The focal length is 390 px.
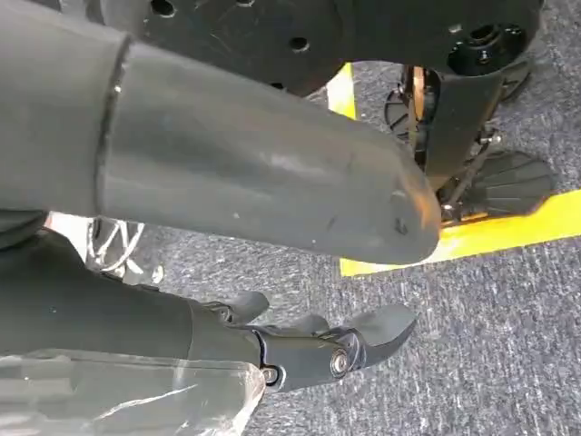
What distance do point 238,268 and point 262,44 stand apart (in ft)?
2.765

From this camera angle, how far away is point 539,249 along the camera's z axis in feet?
1.869

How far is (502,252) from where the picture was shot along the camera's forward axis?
0.602 meters

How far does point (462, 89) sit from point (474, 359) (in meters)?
0.456

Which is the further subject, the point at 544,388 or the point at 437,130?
the point at 544,388

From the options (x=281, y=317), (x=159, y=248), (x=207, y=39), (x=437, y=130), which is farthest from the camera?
(x=159, y=248)

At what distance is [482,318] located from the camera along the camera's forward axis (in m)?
0.600

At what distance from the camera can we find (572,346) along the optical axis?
20.33 inches

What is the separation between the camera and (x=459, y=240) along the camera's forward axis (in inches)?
25.43

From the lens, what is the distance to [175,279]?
3.735ft

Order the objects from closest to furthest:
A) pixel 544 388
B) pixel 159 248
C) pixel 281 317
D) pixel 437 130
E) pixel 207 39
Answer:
pixel 207 39 < pixel 437 130 < pixel 544 388 < pixel 281 317 < pixel 159 248

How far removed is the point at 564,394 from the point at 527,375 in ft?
0.155

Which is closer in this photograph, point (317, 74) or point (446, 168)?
point (317, 74)

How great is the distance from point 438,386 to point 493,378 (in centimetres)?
8.9

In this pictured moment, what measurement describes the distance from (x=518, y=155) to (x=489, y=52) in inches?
15.71

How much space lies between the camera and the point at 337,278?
79.7 cm

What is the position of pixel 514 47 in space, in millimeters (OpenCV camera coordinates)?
(155, -118, 263)

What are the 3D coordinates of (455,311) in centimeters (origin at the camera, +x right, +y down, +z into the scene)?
(27.1, 15.3, 63.0)

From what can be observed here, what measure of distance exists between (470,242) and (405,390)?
0.273 metres

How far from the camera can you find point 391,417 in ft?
2.152

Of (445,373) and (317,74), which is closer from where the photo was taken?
(317,74)

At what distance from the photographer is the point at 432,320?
2.139 ft

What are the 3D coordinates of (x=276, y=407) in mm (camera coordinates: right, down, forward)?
(-28, 392, 811)
